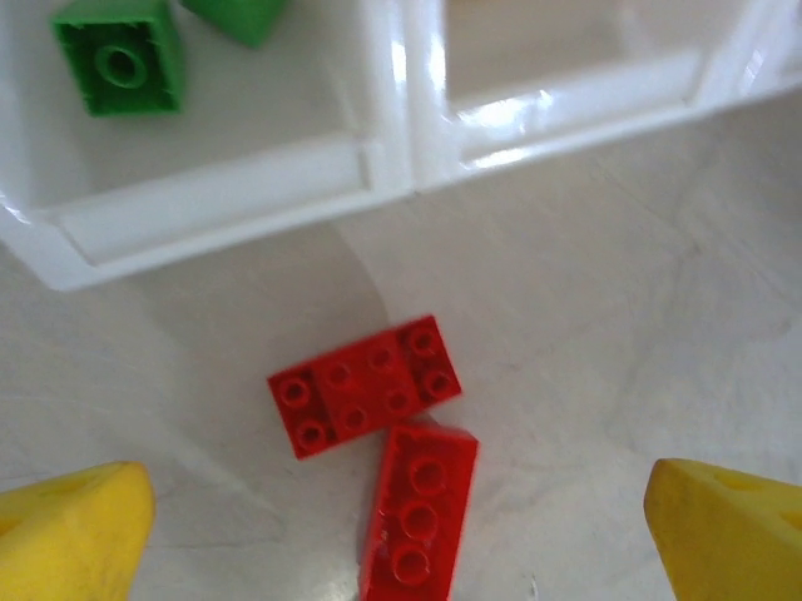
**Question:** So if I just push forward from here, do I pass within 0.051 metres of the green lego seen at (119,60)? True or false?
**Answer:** False.

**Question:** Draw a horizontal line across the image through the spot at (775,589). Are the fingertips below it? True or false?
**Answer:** False.

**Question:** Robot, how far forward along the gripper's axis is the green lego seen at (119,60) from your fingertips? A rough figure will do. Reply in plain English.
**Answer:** Close to 0.12 metres.

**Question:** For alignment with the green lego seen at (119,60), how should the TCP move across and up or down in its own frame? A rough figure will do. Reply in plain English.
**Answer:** It's 0.09 metres left and 0.07 metres up in the gripper's frame.

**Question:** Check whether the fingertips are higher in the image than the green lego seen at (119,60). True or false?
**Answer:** False.

